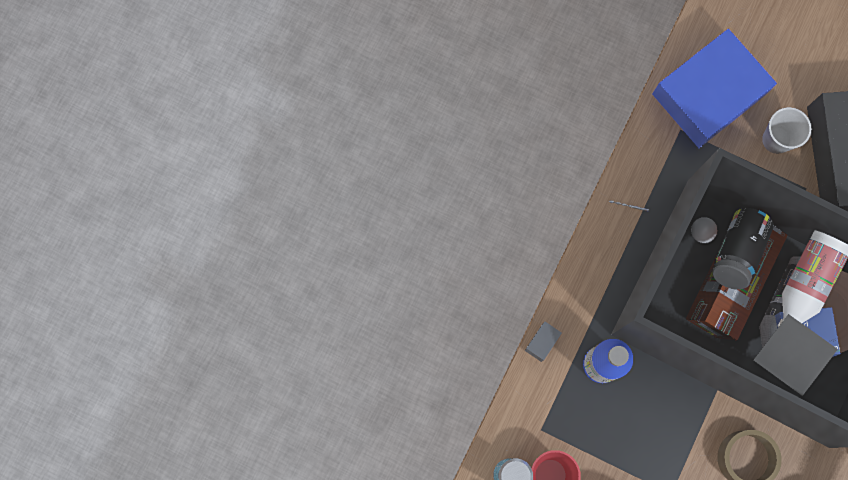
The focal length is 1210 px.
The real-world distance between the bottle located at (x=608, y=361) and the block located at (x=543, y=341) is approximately 0.5 ft.
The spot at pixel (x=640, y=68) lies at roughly 9.7 ft from the camera.
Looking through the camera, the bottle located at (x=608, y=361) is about 6.1 ft away.
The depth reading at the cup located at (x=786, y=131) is 6.8 ft.
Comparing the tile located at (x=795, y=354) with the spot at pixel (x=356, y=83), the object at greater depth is the spot at pixel (x=356, y=83).
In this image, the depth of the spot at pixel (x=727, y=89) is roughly 6.7 ft.
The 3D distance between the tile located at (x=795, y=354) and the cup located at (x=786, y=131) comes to 1.4 ft.
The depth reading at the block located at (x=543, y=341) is 6.5 ft.
